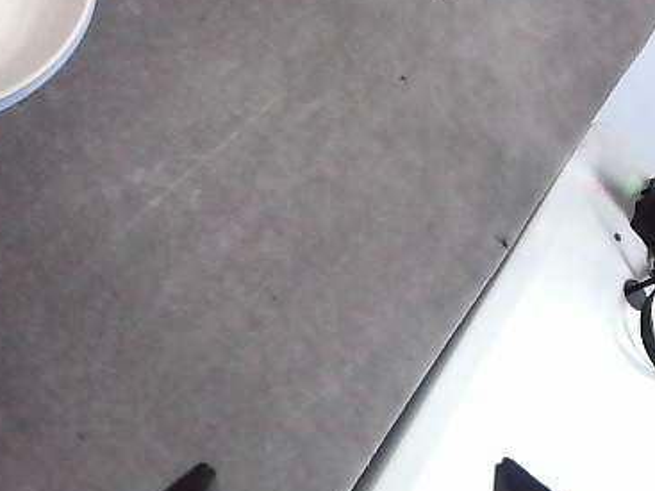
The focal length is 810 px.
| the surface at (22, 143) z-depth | 12.7 in |
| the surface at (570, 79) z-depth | 21.0 in |
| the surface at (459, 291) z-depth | 16.4 in |
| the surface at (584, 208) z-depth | 19.3 in |
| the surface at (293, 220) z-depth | 14.8 in |
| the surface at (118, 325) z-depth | 12.4 in |
